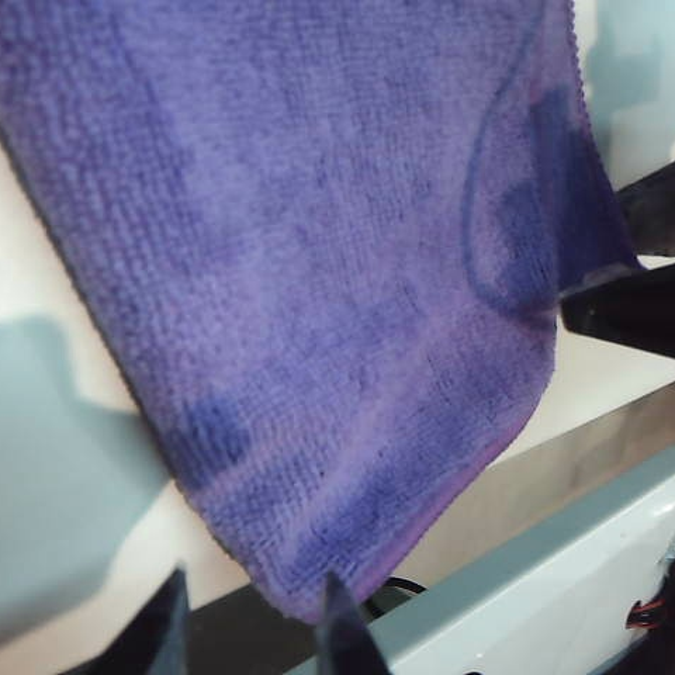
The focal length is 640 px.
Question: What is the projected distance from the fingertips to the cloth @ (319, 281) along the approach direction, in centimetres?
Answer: 6.7

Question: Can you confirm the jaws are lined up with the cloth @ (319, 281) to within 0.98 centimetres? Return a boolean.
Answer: False

